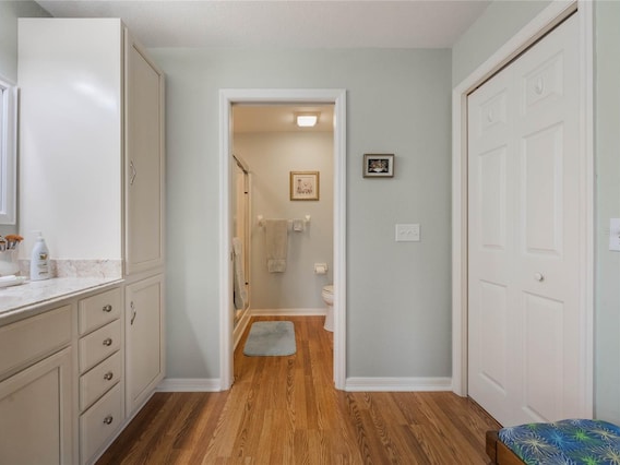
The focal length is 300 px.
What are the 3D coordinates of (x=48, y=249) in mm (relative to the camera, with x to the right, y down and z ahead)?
(-1352, 87, 1492)

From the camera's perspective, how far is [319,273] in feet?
12.6

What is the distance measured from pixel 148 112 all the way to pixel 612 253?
2.32 metres

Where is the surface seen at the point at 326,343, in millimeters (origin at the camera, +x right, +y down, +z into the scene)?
(155, 1065, 2921)

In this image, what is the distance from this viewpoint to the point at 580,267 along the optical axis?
126 cm

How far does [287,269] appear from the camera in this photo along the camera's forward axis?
153 inches

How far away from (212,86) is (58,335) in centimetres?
172

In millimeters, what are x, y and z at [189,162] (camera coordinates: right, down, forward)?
(-839, -487, 2052)

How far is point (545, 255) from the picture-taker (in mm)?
1459

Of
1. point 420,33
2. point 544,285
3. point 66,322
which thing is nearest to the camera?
point 66,322

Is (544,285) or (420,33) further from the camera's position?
(420,33)

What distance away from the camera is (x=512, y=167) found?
1.65 meters

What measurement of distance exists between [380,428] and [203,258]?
59.1 inches

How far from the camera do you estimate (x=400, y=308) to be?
2.16 metres

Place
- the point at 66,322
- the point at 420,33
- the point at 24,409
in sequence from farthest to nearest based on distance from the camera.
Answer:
the point at 420,33 > the point at 66,322 > the point at 24,409

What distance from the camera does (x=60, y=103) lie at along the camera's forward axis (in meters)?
1.51

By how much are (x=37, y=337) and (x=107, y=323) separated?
15.1 inches

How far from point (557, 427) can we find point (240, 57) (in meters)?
2.49

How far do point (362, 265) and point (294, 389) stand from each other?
97 centimetres

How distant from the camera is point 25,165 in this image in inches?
59.0

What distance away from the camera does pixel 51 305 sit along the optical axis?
3.51 ft

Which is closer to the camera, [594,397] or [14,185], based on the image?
[594,397]

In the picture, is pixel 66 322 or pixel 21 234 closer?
pixel 66 322
